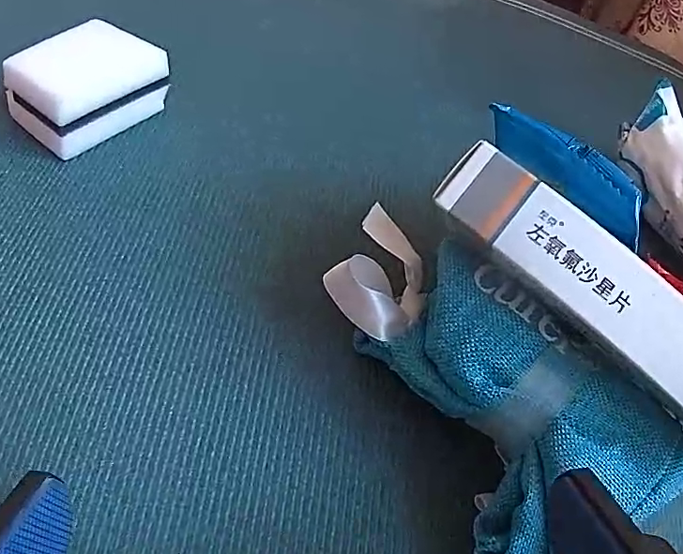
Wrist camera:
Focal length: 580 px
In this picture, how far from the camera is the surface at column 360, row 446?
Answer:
Maybe 15.3 centimetres.
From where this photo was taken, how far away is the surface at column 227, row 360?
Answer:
Somewhere near 16.0 centimetres.
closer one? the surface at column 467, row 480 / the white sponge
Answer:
That would be the surface at column 467, row 480.
